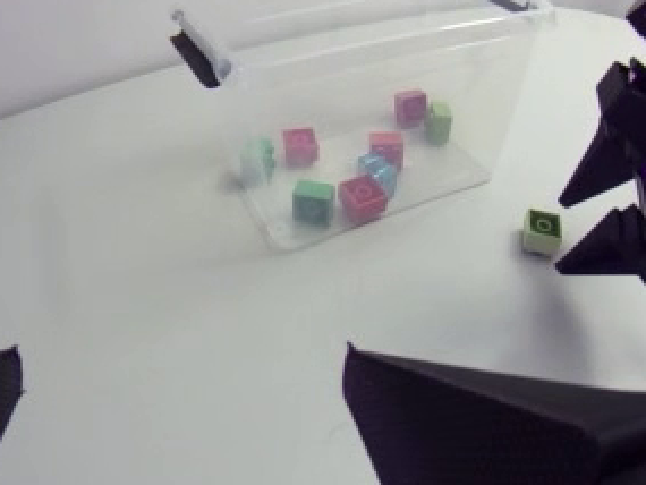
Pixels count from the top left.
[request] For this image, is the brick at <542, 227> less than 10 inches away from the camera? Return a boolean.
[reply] false
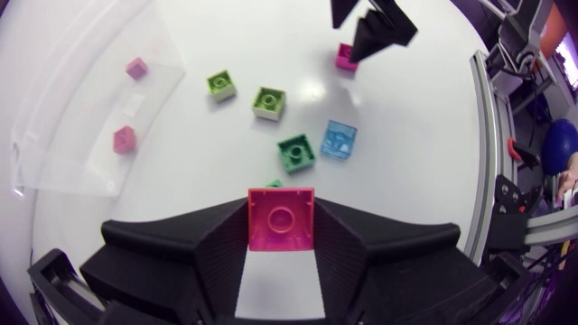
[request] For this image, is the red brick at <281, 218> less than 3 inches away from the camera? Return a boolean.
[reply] false
